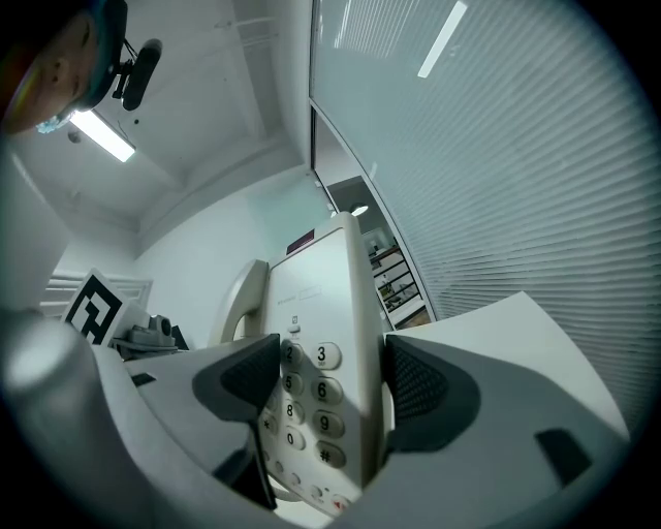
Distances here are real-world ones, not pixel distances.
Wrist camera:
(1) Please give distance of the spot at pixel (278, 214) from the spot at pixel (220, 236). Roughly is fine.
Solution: 695 mm
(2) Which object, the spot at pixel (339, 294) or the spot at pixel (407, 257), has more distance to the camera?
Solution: the spot at pixel (407, 257)
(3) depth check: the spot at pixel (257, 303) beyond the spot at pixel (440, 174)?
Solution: no
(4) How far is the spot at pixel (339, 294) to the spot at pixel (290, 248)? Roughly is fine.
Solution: 62 mm
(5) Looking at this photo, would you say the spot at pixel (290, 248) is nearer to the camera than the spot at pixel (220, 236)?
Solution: yes
